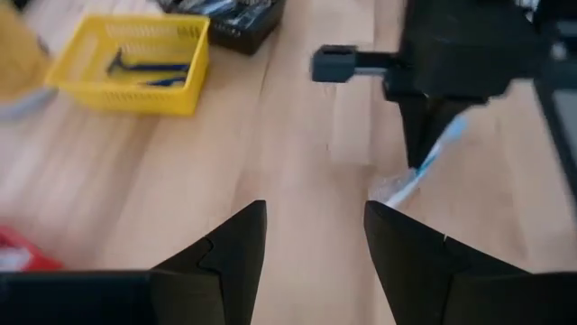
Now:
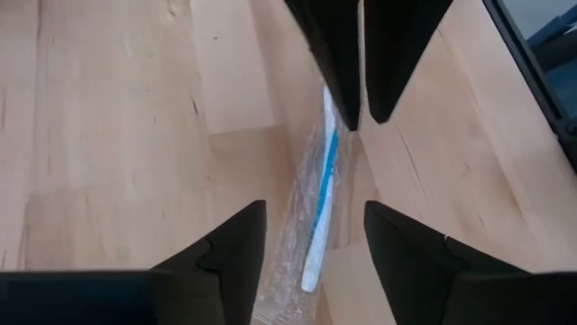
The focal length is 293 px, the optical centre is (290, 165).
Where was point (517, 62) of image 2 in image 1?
[560, 163]
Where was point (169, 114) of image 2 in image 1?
[313, 146]
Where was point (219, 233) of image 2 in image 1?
on the gripper
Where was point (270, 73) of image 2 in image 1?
[372, 136]
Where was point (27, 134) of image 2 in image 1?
[247, 141]
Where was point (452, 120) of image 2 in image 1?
[489, 190]
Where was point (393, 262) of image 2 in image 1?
on the gripper
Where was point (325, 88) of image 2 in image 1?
[404, 151]
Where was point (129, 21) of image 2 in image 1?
[302, 94]
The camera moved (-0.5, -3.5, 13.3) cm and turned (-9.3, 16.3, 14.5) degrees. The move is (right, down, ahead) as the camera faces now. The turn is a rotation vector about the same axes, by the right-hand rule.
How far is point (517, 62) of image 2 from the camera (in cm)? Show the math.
Same point in image 1: (560, 163)
Lens distortion: small
Corrected for the turn = (560, 163) rotated by (9.3, -16.3, -14.5) degrees = (428, 72)
Parallax in x = 428 − 517 = -89 px
Pixels from centre = 428 − 290 = 138 px
Depth = (focal length × move right − pixels from centre × move ahead) ÷ parallax = (293 × (-0.5) − 138 × 13.3) ÷ (-89) = (-146.5 − 1835.4) ÷ (-89) = -1981.9 ÷ (-89) = 22.3 cm
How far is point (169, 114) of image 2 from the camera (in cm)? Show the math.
Same point in image 1: (313, 146)
Lens distortion: small
Corrected for the turn = (313, 146) rotated by (9.3, -16.3, -14.5) degrees = (217, 102)
Parallax in x = 217 − 169 = 48 px
Pixels from centre = 217 − 290 = -73 px
Depth = (focal length × move right − pixels from centre × move ahead) ÷ parallax = (293 × (-0.5) − (-73) × 13.3) ÷ 48 = (-146.5 − (-970.9)) ÷ 48 = 824.4 ÷ 48 = 17.2 cm
